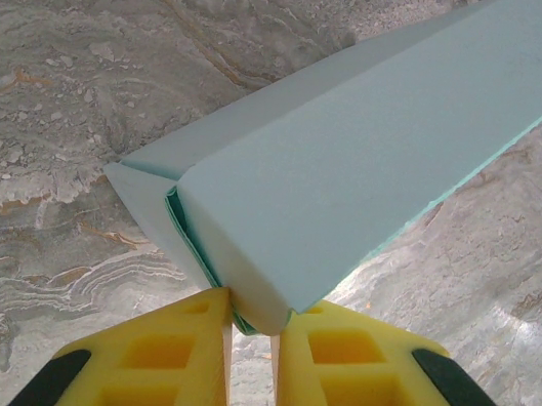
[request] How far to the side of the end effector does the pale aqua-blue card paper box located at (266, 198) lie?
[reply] 0.3 cm right.
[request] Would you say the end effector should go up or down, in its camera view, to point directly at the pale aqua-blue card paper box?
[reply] Up.
